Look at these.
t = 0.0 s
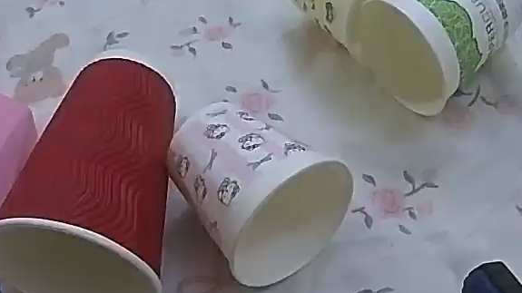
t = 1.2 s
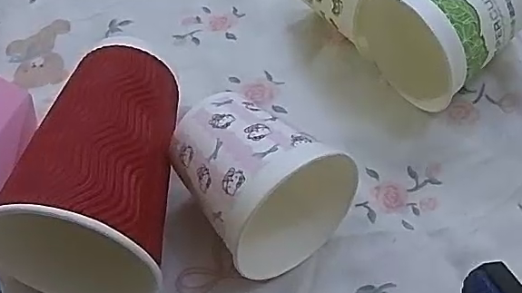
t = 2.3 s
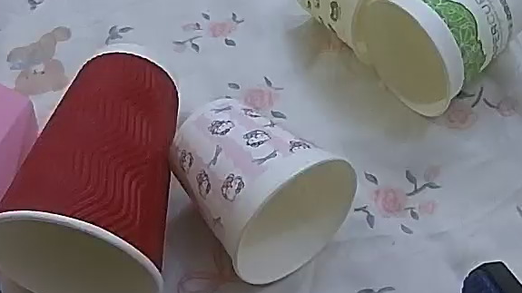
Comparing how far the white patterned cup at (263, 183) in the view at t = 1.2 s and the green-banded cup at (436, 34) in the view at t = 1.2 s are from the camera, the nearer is the white patterned cup.
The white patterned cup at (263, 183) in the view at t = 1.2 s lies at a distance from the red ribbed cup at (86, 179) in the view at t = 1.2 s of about 2.9 inches.
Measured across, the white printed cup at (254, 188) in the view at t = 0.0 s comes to 2.3 inches.
